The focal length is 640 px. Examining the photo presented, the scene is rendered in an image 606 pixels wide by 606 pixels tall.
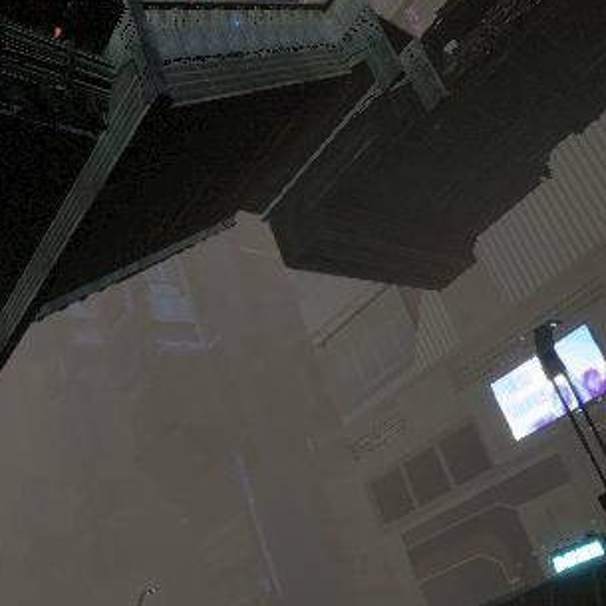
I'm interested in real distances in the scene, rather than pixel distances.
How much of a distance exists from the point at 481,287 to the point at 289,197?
15673mm

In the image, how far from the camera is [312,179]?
14.9m

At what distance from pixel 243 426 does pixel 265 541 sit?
747 centimetres

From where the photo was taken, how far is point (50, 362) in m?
58.8

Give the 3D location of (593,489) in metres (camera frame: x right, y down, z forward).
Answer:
(11.53, 7.43, 23.33)

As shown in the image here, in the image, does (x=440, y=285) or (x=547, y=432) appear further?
(x=547, y=432)

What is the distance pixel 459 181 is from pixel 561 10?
15.1ft

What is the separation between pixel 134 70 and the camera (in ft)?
22.7

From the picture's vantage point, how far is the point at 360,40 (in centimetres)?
1187

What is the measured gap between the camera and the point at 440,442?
29.7 meters

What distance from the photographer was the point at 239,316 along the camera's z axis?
45.2 meters

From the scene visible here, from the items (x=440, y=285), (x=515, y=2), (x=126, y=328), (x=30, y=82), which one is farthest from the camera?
(x=126, y=328)

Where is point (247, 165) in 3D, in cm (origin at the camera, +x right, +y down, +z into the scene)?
(-92, -245, 1213)

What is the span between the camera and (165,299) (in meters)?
45.3

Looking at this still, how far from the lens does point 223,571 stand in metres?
42.0

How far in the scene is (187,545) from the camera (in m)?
45.3

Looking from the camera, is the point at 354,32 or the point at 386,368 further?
the point at 386,368

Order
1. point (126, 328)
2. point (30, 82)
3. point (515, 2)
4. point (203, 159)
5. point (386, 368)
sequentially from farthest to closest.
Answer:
point (126, 328) > point (386, 368) > point (515, 2) > point (203, 159) > point (30, 82)

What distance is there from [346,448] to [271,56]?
103 feet

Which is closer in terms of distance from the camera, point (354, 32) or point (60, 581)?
point (354, 32)

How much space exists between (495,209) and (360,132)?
211 inches

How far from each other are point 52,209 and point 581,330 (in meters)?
21.6

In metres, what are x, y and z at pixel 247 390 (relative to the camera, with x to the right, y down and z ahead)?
(-3.36, 5.78, 41.75)
